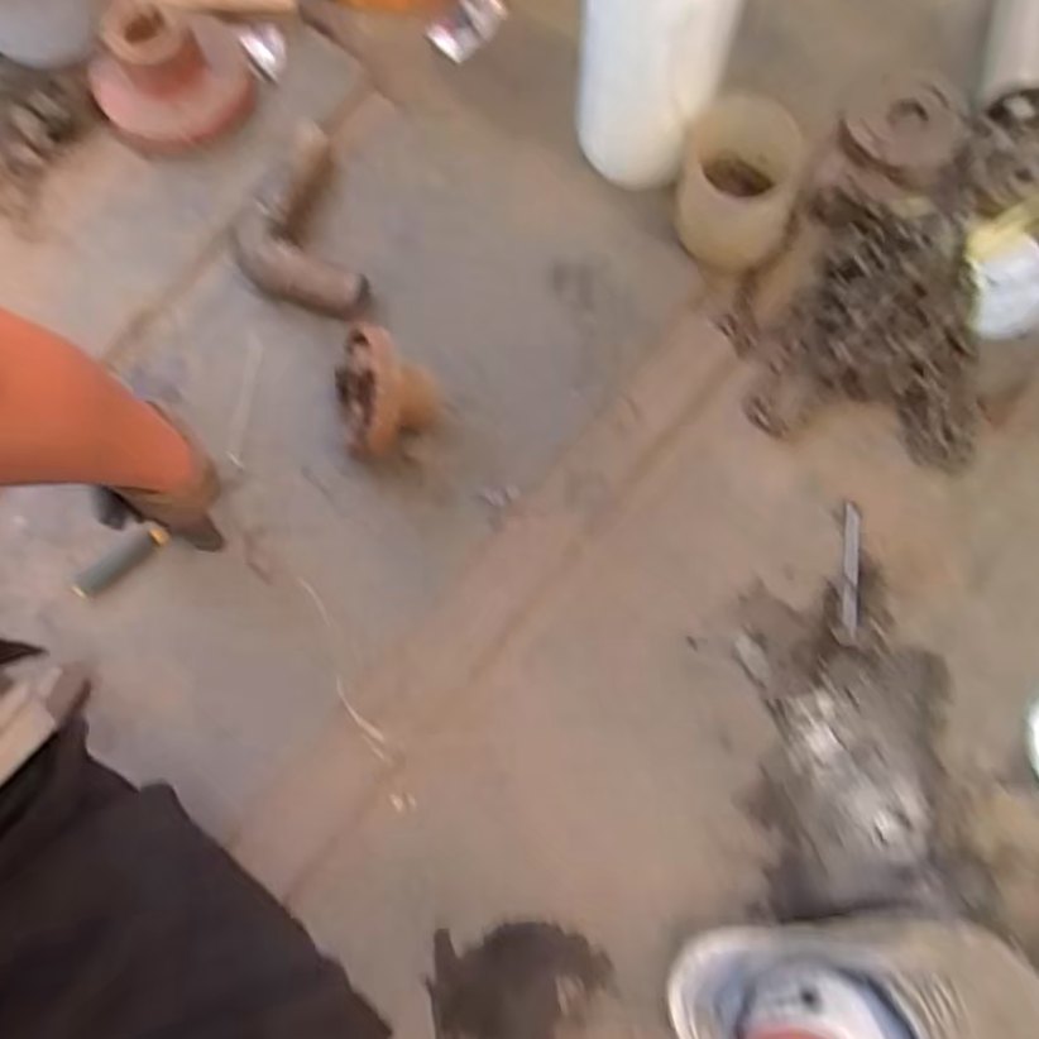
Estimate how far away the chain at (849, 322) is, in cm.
81.0
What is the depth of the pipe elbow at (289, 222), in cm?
84.3
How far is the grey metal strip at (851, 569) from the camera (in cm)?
78.3
